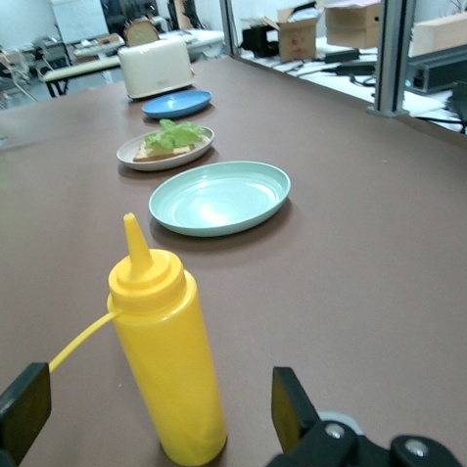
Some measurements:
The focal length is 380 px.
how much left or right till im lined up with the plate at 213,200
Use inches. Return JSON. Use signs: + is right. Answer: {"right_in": 2.0}
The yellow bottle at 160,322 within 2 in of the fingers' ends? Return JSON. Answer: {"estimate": true}
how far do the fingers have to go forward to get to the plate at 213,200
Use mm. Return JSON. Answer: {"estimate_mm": 397}
